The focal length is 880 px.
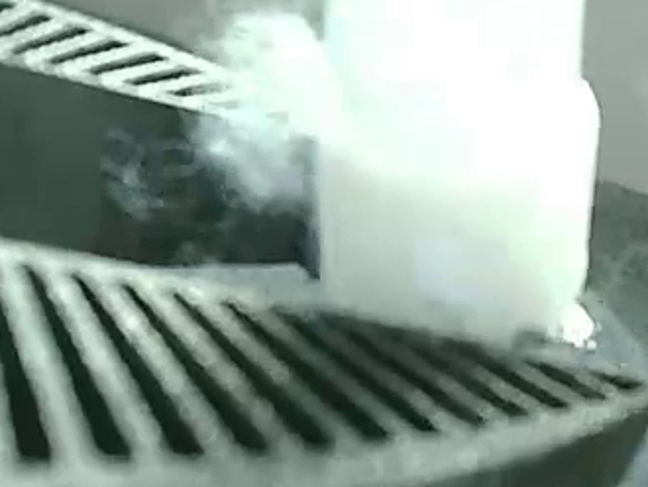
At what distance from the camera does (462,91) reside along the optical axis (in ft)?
0.228

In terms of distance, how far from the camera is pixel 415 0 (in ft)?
0.219

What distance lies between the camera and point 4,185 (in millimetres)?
88

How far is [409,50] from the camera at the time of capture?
0.069m

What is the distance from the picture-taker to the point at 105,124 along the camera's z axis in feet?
0.287

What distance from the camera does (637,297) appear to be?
38.3 centimetres

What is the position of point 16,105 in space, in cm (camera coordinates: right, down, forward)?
(-2.8, -1.3, 8.5)

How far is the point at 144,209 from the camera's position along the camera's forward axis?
0.305ft

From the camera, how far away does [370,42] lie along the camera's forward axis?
69 mm

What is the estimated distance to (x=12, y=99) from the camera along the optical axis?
84 mm
